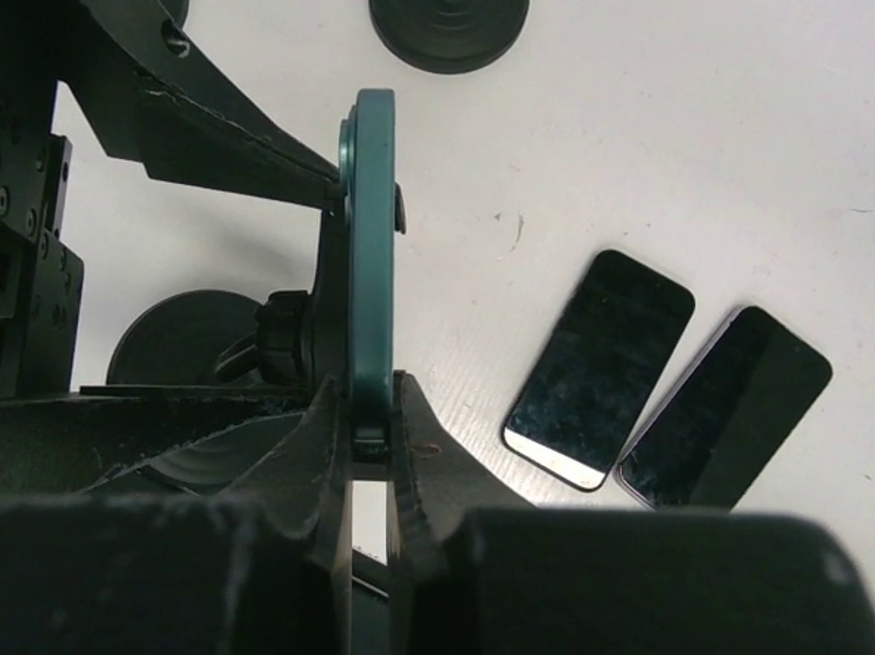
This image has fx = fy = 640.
What distance is the phone seen at (616, 334) from the camera at in cm? -> 40.7cm
Grasp planning: width of the phone seen at (616, 334) in cm? -> 7.3cm
Need the phone seen at (616, 334)'s length. Use cm. -> 14.6cm
